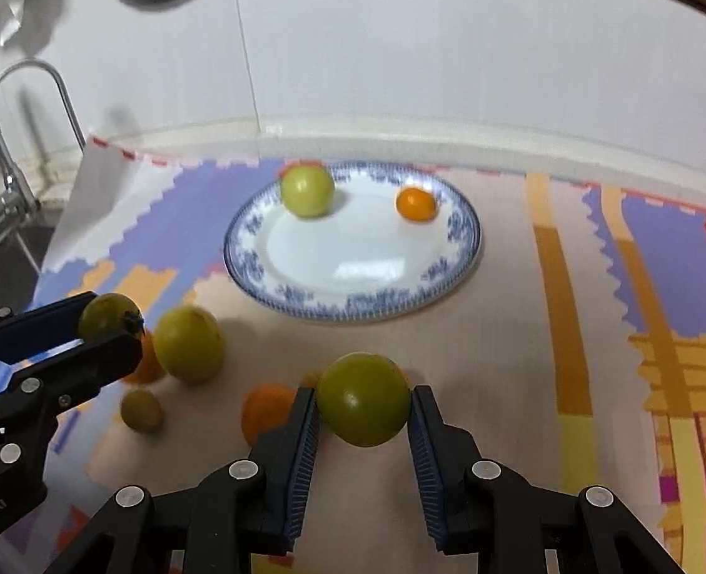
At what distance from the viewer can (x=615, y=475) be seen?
6.40 inches

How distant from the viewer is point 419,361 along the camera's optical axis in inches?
9.31

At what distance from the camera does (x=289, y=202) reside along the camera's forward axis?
339mm

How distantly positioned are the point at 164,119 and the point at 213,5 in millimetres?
180

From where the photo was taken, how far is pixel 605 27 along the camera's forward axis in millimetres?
246

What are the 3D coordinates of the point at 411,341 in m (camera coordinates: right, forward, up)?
(0.038, 0.249, -0.035)

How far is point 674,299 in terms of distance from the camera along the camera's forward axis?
0.247 m

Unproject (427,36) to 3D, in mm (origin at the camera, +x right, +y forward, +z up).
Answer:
(71, 313, 244)

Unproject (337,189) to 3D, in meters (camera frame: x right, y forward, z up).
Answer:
(-0.016, 0.385, 0.100)

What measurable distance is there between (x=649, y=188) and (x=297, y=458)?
450mm

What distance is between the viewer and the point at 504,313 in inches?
10.13

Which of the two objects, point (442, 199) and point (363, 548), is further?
point (442, 199)

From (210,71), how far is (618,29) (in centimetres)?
44.9

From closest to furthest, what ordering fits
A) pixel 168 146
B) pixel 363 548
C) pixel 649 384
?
pixel 363 548
pixel 649 384
pixel 168 146

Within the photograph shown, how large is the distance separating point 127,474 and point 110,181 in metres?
0.399

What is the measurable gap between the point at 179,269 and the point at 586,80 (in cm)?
43.4

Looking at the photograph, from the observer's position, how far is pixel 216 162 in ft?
1.497

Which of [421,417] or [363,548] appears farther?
[363,548]

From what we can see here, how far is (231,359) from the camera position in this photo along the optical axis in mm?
249

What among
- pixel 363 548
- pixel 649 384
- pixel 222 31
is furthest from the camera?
pixel 222 31

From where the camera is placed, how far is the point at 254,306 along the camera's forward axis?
282mm

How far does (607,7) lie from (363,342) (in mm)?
381

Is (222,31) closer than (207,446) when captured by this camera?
No
